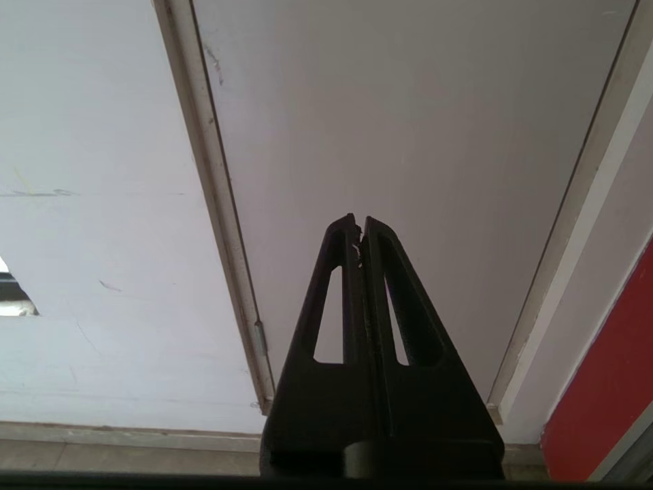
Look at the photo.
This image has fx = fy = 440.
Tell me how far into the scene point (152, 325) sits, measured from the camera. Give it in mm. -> 868
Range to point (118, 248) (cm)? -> 74.0
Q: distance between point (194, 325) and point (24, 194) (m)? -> 0.367
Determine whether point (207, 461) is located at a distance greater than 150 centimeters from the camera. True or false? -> False.
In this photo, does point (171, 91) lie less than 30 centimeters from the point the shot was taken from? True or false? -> False.
